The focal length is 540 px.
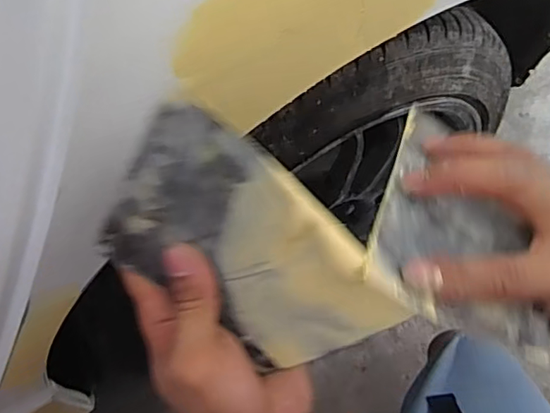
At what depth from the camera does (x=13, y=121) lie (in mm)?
291

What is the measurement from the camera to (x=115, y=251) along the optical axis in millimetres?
271

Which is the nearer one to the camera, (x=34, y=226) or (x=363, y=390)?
(x=34, y=226)

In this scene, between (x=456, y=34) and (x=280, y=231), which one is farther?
(x=456, y=34)

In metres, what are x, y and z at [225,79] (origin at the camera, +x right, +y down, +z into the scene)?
(-0.028, -0.073, 0.313)

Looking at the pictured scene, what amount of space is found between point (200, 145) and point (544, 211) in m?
0.164

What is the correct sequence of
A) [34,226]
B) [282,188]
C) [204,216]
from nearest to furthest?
[282,188] < [204,216] < [34,226]

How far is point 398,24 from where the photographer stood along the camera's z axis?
378 mm

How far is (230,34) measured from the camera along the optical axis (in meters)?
0.290

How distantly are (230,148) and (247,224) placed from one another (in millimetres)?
37

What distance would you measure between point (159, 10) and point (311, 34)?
0.106m

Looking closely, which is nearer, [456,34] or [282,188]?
[282,188]

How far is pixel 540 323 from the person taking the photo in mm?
263

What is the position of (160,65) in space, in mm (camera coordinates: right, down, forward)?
(-59, -73, 278)

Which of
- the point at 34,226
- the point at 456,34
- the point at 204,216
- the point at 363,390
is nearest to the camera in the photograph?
the point at 204,216

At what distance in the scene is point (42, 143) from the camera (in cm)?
29.0

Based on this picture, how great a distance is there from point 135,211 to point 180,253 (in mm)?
30

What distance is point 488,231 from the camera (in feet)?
0.941

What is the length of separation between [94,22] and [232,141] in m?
0.086

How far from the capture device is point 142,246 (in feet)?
0.883

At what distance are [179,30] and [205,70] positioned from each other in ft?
0.107

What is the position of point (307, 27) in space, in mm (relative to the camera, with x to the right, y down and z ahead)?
(19, -105, 322)

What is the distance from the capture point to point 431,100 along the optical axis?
0.549 meters
